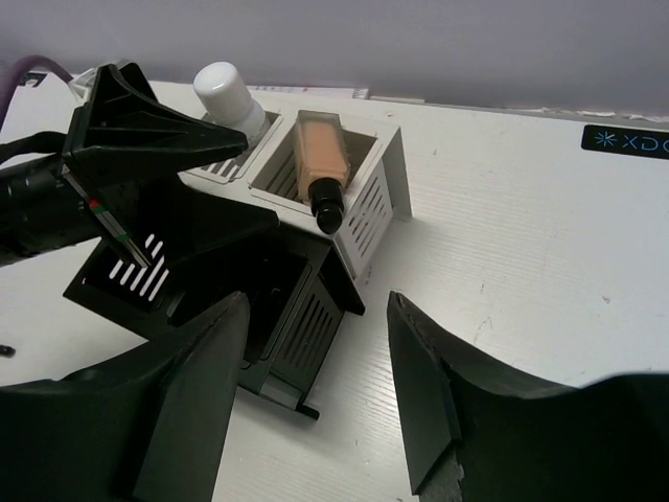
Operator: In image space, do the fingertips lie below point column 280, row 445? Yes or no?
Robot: No
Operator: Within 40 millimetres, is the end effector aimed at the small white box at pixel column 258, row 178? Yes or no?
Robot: No
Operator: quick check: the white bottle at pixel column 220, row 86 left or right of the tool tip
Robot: Left
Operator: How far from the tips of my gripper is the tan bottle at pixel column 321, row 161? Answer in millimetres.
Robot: 149 millimetres
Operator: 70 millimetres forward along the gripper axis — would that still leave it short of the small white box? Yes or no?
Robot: Yes
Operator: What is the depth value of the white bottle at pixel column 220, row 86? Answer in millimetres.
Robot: 293 millimetres
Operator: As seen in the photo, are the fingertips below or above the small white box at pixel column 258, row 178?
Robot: Below
